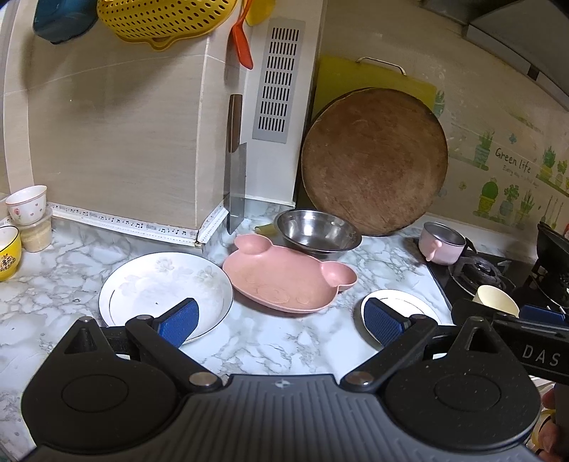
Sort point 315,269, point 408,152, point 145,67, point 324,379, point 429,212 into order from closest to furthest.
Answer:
point 324,379 → point 145,67 → point 315,269 → point 408,152 → point 429,212

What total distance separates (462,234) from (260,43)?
2.801 feet

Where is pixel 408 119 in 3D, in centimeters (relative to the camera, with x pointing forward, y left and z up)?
(52.7, -29.4, 27.1)

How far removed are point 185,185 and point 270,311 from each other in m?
0.243

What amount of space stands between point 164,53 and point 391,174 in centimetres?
55.1

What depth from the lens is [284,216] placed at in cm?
59.9

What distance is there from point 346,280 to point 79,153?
1.886 ft

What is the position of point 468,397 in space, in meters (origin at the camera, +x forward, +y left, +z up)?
(0.044, -0.046, -0.039)

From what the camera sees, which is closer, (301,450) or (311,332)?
(301,450)

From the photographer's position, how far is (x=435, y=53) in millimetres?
542

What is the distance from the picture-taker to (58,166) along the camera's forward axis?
0.411 meters

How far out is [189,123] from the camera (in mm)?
358

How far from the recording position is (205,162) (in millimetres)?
420

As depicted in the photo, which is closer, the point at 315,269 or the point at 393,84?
the point at 315,269

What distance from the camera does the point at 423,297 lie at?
1.589ft

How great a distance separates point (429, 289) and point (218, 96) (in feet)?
1.859

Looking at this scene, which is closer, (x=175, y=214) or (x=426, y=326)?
(x=426, y=326)

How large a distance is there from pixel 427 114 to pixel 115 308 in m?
0.731

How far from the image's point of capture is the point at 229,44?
37.0 centimetres

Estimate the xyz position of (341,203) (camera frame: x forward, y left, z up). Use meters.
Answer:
(0.644, -0.147, 0.083)

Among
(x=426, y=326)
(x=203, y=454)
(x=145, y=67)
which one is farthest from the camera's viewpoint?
(x=145, y=67)

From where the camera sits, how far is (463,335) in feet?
0.248

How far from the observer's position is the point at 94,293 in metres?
0.361
